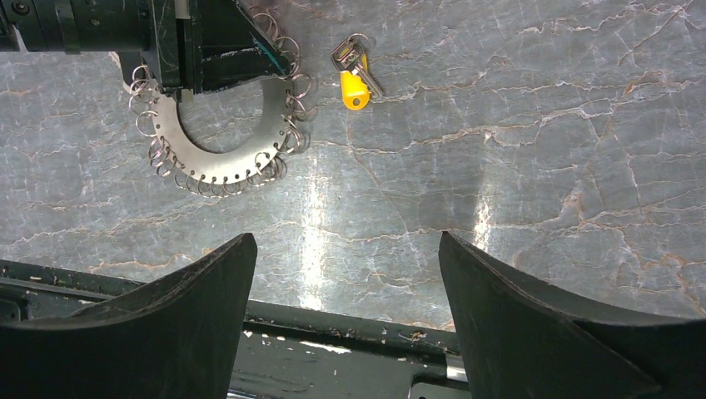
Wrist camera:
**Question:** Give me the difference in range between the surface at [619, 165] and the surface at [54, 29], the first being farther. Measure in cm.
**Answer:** Depth difference is 7.4 centimeters.

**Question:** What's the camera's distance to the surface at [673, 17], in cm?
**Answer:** Looks like 23.0 centimeters.

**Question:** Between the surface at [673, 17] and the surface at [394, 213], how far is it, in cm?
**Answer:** Around 22.2 centimeters, point to point.

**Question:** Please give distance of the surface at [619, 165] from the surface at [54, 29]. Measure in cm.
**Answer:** I get 33.7 centimeters.

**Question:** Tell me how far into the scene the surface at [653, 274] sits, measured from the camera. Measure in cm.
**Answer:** Roughly 24.3 centimeters from the viewpoint.

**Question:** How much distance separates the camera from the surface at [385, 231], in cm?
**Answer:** 28.5 centimeters or so.

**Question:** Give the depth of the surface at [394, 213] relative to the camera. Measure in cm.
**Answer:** Its depth is about 28.2 centimeters.

